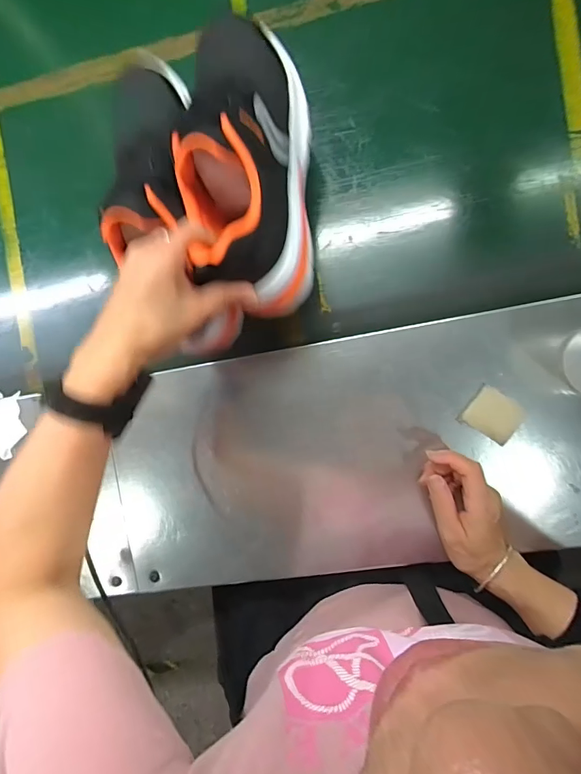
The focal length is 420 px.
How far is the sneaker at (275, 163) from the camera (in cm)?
36.9
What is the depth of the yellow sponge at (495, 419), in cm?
46.3
